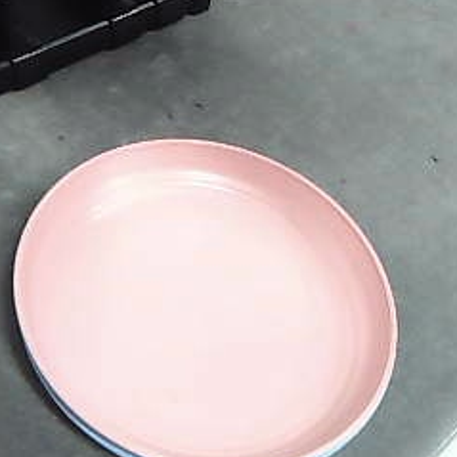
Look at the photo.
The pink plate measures 20.2 cm across.
